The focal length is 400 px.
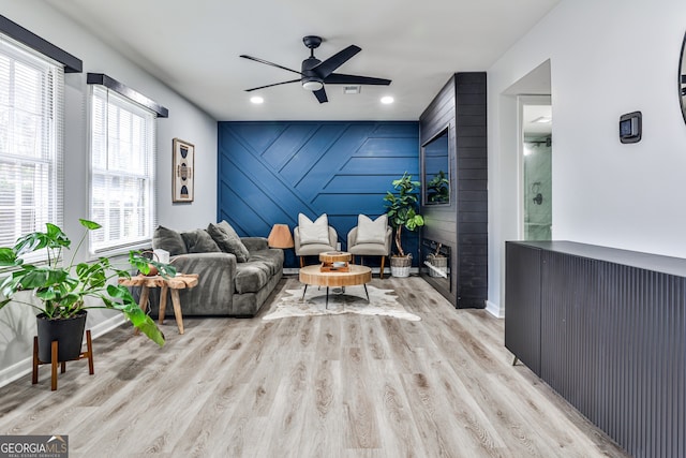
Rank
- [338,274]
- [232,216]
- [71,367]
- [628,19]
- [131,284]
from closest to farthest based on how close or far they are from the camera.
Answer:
[628,19] < [71,367] < [131,284] < [338,274] < [232,216]

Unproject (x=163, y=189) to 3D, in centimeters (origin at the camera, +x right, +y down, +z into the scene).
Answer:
(-216, -48, 482)

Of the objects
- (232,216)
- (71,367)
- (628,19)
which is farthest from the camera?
(232,216)

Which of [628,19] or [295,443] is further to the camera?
[628,19]

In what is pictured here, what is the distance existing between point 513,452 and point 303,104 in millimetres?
5092

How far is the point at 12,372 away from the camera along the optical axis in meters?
2.54

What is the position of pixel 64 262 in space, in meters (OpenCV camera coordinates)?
(-2.19, 0.26, 3.14)

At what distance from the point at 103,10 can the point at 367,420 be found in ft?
11.2

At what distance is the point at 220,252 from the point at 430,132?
346 cm

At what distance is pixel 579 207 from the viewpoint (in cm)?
269

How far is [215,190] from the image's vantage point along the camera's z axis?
271 inches

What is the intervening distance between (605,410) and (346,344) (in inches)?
72.8

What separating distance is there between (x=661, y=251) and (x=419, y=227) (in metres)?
4.90

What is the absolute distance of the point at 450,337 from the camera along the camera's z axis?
135 inches

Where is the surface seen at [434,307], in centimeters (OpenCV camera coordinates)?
(103, 88, 451)

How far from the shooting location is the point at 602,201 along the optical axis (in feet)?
7.98

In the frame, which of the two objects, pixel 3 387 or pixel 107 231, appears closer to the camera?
pixel 3 387

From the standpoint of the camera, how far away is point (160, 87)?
471cm

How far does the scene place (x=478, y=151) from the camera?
14.3ft

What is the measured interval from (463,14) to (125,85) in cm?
317

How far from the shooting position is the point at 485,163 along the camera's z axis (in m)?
4.36

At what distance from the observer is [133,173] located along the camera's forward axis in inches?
163

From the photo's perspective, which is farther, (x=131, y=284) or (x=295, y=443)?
(x=131, y=284)
